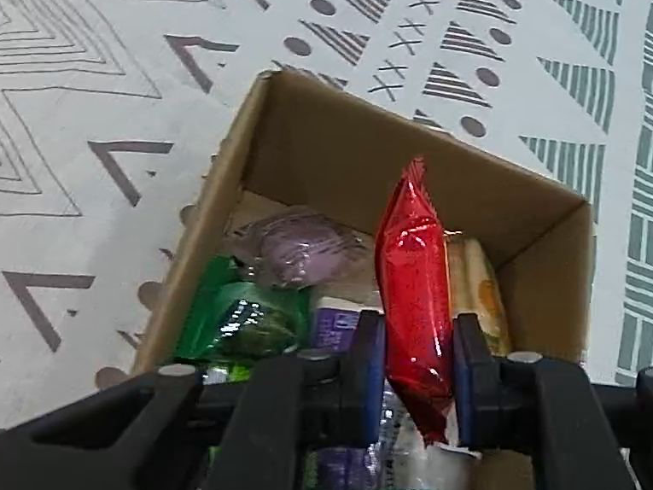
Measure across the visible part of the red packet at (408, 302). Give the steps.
True size ≈ 1.6 cm
Edge pixels: (382, 304), (450, 299)
Size in the image = √((450 - 382)² + (304 - 299)²) = 68 px
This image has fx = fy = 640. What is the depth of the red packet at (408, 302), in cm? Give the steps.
Distance = focal length · true size / size in the image = 640 · 1.6 / 68 = 15.1 cm
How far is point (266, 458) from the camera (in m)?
0.071
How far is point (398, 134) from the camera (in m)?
0.256
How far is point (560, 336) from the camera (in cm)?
24.9
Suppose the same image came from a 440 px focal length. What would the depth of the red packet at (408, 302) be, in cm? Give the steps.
Distance = focal length · true size / size in the image = 440 · 1.6 / 68 = 10.4 cm
